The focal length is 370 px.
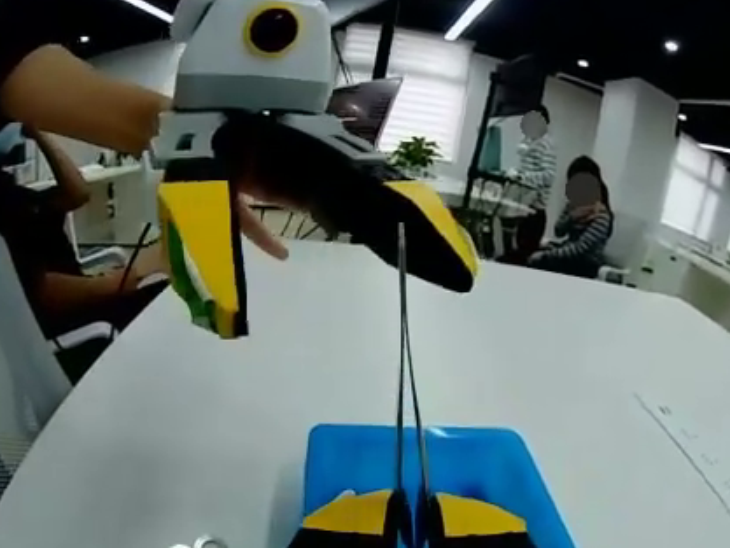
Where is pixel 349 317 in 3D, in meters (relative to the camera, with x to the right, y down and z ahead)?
(-0.018, 0.049, 0.421)

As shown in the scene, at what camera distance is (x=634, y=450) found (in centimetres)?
23.3

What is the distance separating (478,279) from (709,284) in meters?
2.839

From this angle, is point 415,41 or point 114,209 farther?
point 415,41

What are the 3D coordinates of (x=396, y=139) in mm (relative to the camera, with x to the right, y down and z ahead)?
(336, -1628, 4244)

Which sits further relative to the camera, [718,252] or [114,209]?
[718,252]

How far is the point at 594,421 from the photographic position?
273 mm

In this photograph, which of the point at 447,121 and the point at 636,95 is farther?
the point at 447,121

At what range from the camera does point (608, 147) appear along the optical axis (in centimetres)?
346.0

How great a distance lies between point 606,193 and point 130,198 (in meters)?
3.595

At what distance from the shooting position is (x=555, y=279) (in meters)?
0.693

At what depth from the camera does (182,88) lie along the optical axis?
0.136 meters

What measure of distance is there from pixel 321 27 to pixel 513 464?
25.1cm

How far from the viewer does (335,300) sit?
46.4 cm

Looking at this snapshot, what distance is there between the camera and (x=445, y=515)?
0.081 m

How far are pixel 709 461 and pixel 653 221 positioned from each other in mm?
4488

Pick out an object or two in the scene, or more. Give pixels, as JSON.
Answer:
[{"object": "tweezers", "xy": [403, 373]}]

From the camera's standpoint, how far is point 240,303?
82 millimetres
